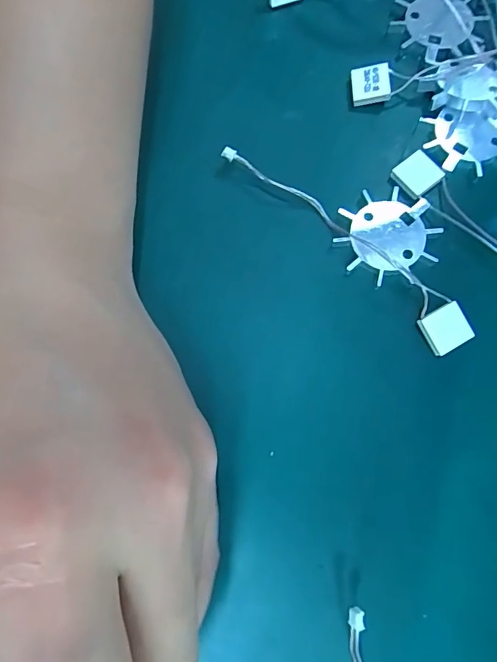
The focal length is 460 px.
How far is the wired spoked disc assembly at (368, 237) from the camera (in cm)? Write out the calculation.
Opposite edges: (228, 147), (449, 353)
Actual size ≈ 11.9 cm
Size in pixels = √((449 - 228)² + (353 - 147)²) = 302 px
Distance from the camera = focal length × actual size / size in pixels = 460 × 11.9 / 302 = 18.1 cm
